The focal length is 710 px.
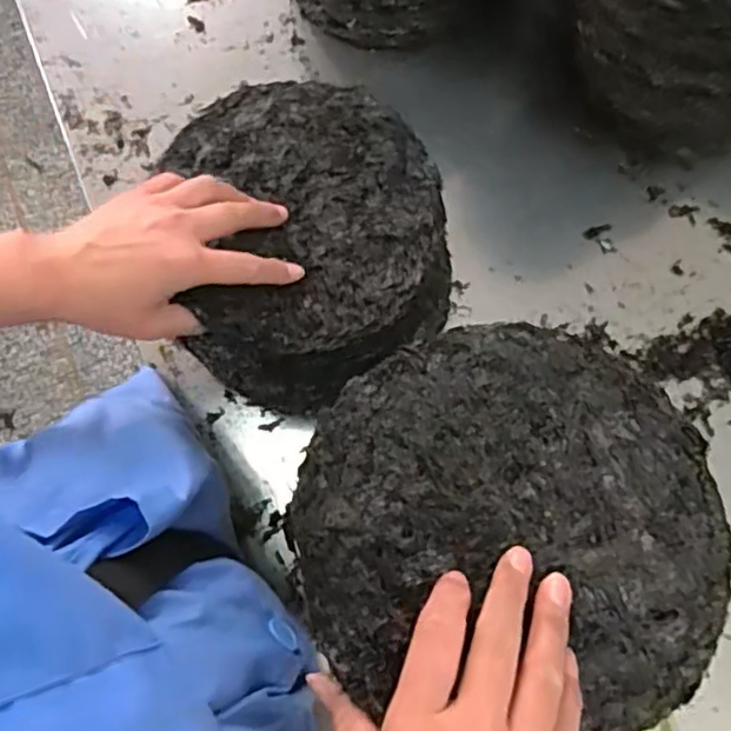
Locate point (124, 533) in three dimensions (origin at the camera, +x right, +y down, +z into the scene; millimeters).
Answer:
(-120, 82, 357)

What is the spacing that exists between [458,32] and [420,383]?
483mm

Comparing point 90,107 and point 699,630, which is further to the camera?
point 90,107

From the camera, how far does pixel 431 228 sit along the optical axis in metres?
0.47

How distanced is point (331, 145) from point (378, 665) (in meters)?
0.33

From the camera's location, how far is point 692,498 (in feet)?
1.12

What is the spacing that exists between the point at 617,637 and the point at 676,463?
8.4 centimetres

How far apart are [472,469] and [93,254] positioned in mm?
236

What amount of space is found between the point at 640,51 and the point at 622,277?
201mm

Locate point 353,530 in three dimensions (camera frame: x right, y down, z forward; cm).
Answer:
(-0.6, 7.6, 33.8)

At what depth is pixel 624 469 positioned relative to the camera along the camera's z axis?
13.59 inches

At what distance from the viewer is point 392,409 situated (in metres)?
0.35

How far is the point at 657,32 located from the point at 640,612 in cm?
38.6

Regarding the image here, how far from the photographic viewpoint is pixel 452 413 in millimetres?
355

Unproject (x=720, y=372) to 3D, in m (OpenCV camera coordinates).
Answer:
(0.311, 0.004, 0.630)

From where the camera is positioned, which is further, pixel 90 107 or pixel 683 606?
pixel 90 107

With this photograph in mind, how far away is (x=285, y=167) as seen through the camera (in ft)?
1.61

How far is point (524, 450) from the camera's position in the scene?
0.35 meters

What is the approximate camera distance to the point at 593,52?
58.1cm

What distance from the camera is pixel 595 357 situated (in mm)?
356
